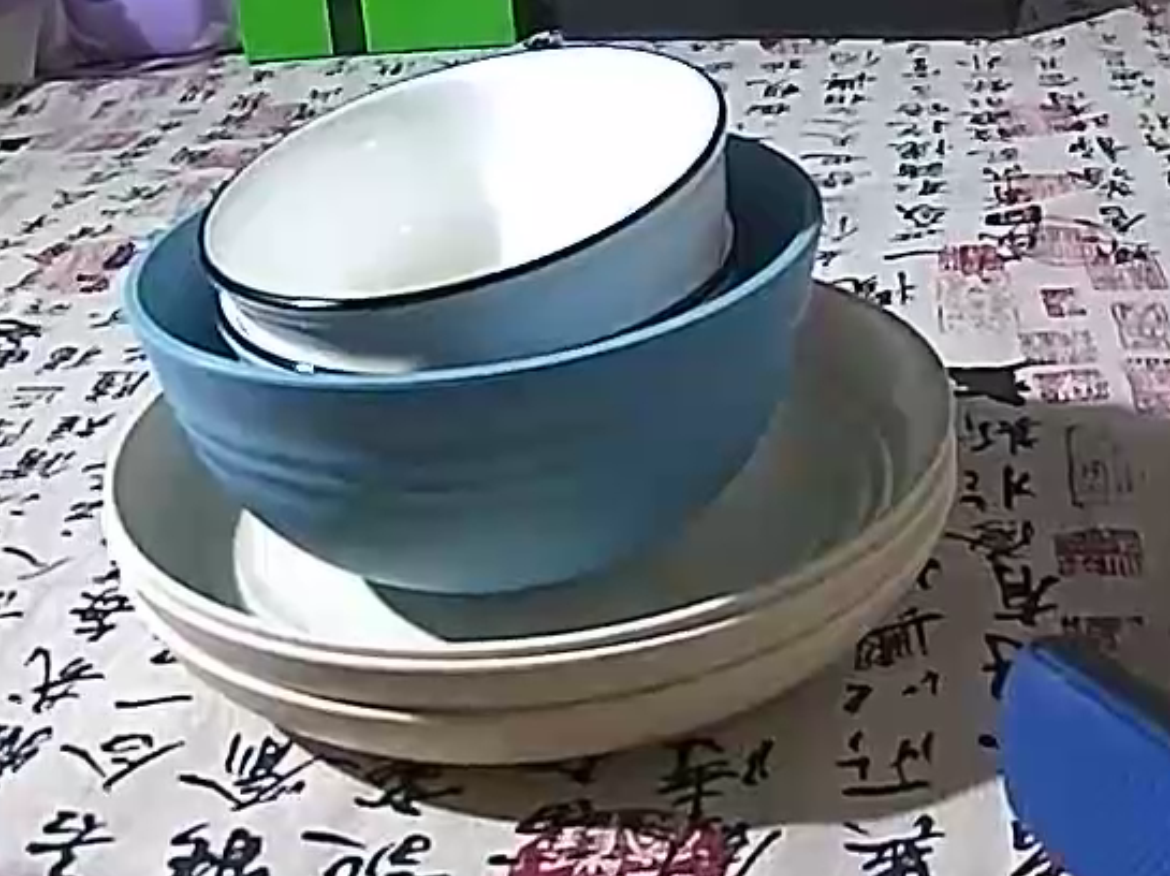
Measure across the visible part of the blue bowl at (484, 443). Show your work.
Real size ≈ 12.4 cm
Edge pixels: (177, 424), (793, 349)
Size in the image = √((793 - 177)² + (424 - 349)²) = 621 px
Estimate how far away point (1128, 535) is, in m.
0.369
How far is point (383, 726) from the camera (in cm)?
30.3
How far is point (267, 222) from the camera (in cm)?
36.2
